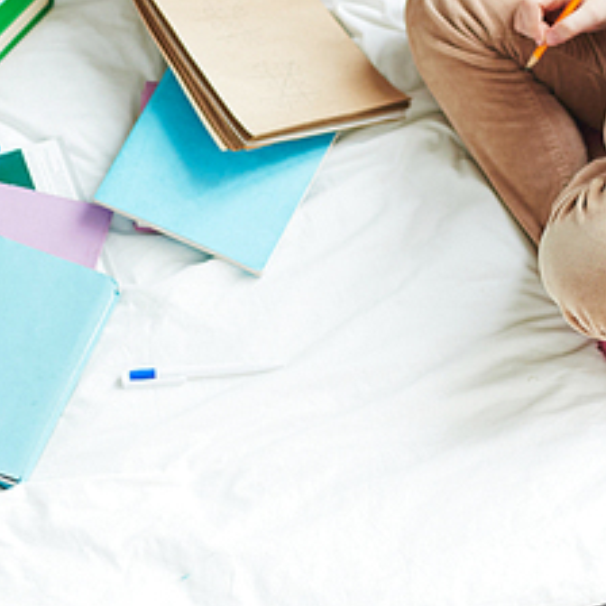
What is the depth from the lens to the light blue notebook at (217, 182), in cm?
123.4
